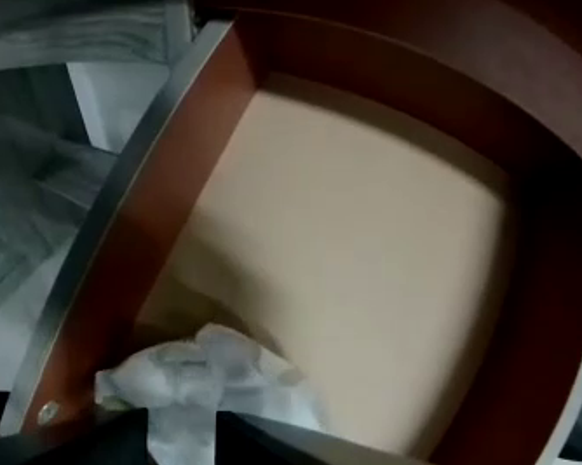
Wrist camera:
need distance the point at (263, 192) to the open drawer at (154, 180)
Use cm. Return JSON.
=> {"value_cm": 6.0}
Tell me the distance between the camera and the open drawer at (154, 180). Use cm. Return JSON.
=> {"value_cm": 9.1}
Work out how far the point at (74, 143) is from the camera's viewpoint. Use cm. Return JSON.
=> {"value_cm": 56.0}
The point at (347, 126): more than 30 centimeters from the lens or not? Return JSON.
=> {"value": false}
